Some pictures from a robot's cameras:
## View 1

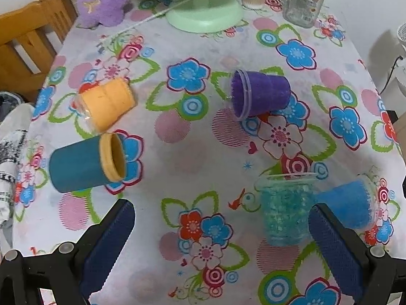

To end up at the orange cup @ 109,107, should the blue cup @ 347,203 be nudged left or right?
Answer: Left.
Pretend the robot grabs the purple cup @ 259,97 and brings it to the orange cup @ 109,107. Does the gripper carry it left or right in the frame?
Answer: Left.
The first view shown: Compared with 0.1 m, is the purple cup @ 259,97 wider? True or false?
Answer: False.
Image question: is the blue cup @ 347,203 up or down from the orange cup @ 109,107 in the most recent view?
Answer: Down.
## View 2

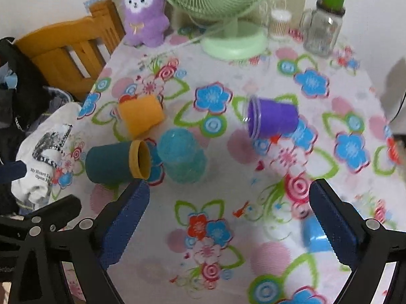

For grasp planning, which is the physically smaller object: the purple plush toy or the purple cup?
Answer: The purple cup.
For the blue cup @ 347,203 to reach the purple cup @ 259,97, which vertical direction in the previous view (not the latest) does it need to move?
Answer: Up.
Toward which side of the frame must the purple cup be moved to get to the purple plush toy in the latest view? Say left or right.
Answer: Left.
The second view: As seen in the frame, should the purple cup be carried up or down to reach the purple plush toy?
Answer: Up.
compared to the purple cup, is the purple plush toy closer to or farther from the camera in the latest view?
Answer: Farther.
